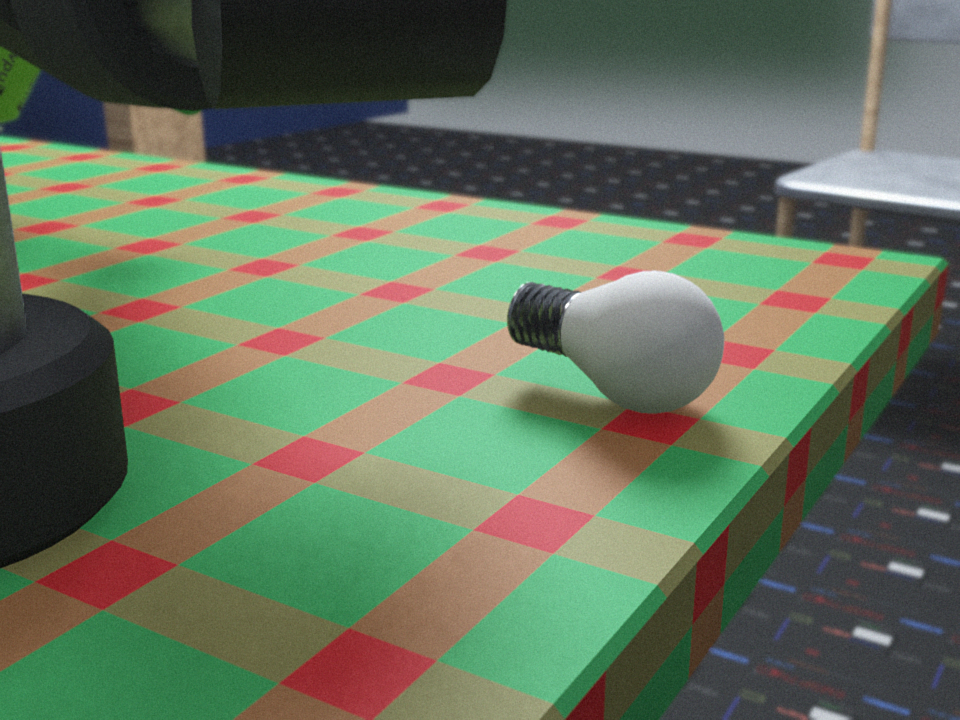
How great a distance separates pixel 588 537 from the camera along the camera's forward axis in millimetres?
218

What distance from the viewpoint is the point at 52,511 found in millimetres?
208

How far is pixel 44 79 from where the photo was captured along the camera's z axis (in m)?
4.327

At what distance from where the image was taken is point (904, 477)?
1932 millimetres

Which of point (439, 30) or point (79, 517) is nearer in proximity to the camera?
point (79, 517)

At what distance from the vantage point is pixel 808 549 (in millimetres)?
1705

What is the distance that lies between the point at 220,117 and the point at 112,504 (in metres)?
5.037

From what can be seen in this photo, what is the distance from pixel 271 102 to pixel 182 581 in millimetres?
112

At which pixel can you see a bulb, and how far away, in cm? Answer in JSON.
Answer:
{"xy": [627, 336], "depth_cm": 25.7}

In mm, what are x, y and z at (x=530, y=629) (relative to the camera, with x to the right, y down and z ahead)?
(8, 45, 189)

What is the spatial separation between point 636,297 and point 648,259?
0.151m

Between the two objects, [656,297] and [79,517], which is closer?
[79,517]

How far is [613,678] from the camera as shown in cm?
18.5

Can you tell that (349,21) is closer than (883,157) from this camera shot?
Yes

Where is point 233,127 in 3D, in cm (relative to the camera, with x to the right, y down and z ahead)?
(-110.3, -104.0, 509.8)

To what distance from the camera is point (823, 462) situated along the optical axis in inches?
11.44

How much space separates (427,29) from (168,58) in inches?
3.92

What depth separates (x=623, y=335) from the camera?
10.13 inches
